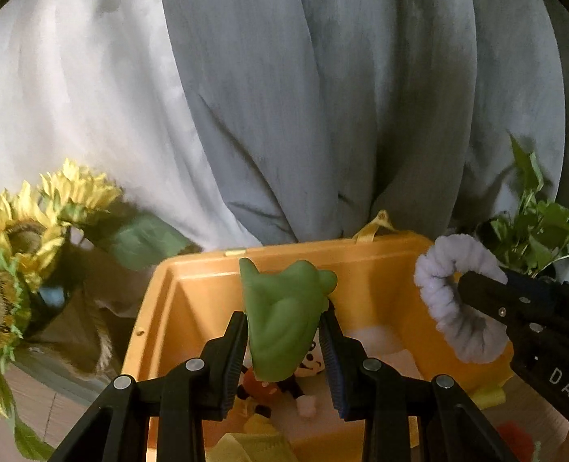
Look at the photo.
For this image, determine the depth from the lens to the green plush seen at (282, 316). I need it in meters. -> Along the camera's viewing axis, the green plush seen at (282, 316) is 0.080 meters out.
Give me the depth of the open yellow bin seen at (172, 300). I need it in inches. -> In camera coordinates, the open yellow bin seen at (172, 300) has a depth of 7.9 inches.
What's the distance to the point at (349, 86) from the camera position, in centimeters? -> Seen from the camera, the point at (349, 86) lies at a depth of 21.2 centimeters.
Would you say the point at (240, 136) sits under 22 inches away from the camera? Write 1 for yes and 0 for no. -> 1
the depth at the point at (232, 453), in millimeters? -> Measured from the camera, the point at (232, 453) is 76 millimeters away.
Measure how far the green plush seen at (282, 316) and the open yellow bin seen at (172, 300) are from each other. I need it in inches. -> The direct distance between the green plush seen at (282, 316) and the open yellow bin seen at (172, 300) works out to 6.2 inches.
